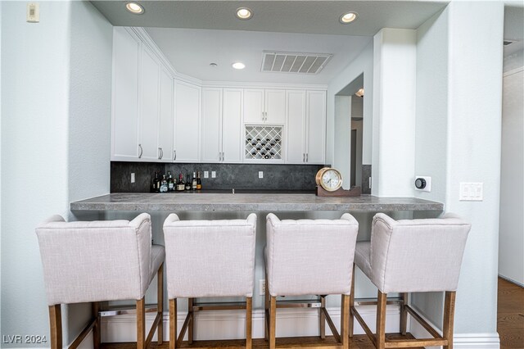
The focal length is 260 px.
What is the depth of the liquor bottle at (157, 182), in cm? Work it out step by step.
Endpoints: (157, 171), (156, 192)
True size: about 27.4 cm
Size in pixels = sqrt((157 - 156)^2 + (192 - 171)^2) = 21 px
Distance = focal length * true size / size in pixels = 260 * 27.4 / 21 = 339.2 cm
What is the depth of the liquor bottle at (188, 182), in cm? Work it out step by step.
Endpoints: (188, 174), (187, 190)
True size: about 22.8 cm
Size in pixels = sqrt((188 - 187)^2 + (190 - 174)^2) = 16 px
Distance = focal length * true size / size in pixels = 260 * 22.8 / 16 = 370.5 cm
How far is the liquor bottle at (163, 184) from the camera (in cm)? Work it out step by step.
Endpoints: (163, 174), (163, 192)
True size: about 23.3 cm
Size in pixels = 192 - 174 = 18 px
Distance = focal length * true size / size in pixels = 260 * 23.3 / 18 = 336.6 cm
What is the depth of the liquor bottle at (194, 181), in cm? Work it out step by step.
Endpoints: (194, 172), (194, 190)
True size: about 26.8 cm
Size in pixels = 190 - 172 = 18 px
Distance = focal length * true size / size in pixels = 260 * 26.8 / 18 = 387.1 cm
